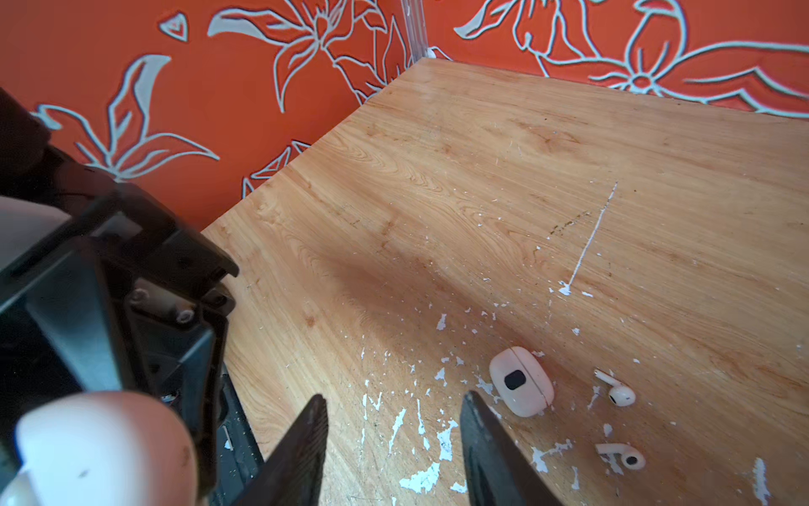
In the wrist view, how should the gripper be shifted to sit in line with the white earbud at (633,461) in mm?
Right by 190 mm, then down by 158 mm.
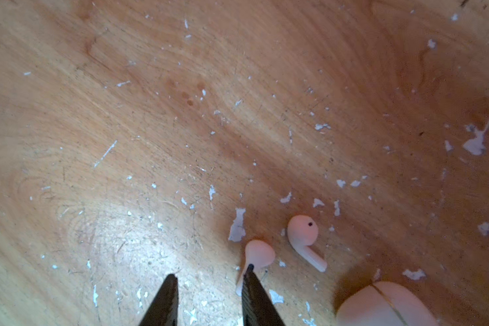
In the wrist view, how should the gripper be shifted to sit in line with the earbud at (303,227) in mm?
Right by 49 mm, then up by 2 mm.
